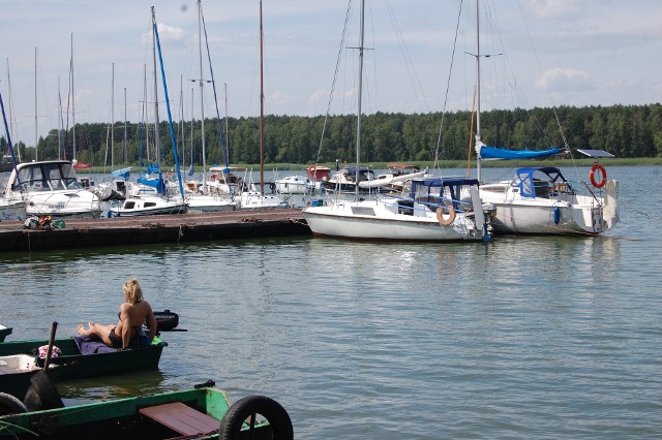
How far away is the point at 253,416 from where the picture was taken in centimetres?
1049

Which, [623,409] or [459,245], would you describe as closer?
[623,409]

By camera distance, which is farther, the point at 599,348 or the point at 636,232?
the point at 636,232

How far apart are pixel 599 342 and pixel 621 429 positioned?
5471 millimetres

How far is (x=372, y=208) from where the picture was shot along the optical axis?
123 feet

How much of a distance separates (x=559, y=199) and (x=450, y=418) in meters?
26.0

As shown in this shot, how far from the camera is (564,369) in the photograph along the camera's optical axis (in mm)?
16281

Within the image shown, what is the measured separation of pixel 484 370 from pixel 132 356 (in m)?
5.77

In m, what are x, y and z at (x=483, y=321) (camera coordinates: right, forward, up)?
(3.25, 20.75, -2.17)

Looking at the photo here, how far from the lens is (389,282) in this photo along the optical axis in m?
27.3

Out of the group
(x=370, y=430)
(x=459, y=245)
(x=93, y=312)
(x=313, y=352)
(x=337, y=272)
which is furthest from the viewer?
(x=459, y=245)

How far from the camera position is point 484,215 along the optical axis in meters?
37.0

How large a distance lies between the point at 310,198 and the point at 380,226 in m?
30.9

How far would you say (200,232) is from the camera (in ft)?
125

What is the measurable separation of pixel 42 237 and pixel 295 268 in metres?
10.0

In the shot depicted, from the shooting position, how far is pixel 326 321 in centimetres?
2084

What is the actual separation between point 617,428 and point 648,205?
51.4 m

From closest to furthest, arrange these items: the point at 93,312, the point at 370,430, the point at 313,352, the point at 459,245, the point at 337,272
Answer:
the point at 370,430, the point at 313,352, the point at 93,312, the point at 337,272, the point at 459,245

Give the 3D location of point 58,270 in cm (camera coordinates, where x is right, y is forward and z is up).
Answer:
(-849, 3038, -156)

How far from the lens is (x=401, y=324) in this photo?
20.5 meters

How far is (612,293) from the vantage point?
80.6 ft

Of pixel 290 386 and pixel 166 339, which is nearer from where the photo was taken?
pixel 290 386

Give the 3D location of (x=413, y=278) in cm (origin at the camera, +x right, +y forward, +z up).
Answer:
(237, 2803, -168)
